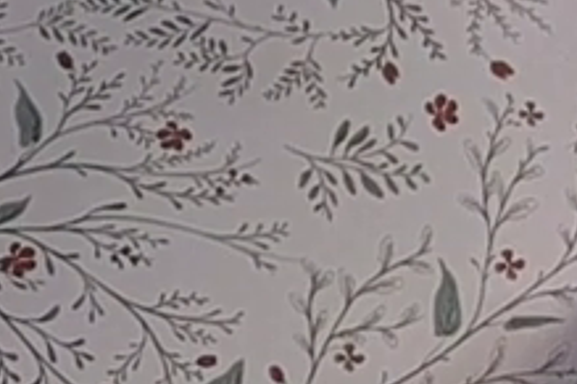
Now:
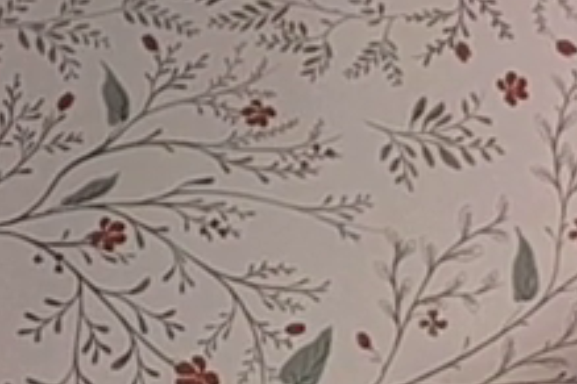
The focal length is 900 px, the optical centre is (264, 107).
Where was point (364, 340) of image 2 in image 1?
[277, 374]
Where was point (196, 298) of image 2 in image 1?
[105, 327]
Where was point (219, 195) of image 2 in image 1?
[132, 222]
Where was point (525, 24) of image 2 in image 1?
[458, 44]
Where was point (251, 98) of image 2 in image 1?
[167, 120]
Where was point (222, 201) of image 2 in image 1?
[134, 227]
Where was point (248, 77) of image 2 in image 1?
[165, 98]
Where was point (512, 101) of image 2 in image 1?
[440, 125]
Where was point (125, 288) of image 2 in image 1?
[34, 315]
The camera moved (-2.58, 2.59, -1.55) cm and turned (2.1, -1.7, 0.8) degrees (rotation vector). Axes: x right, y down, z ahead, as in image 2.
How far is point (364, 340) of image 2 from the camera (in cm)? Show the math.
Match in image 1: (277, 374)
Lens distortion: too large to triangulate
Estimated depth ≈ 39.3 cm
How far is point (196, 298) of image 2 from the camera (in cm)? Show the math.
Match in image 1: (105, 327)
Lens distortion: too large to triangulate
Estimated depth ≈ 39.6 cm
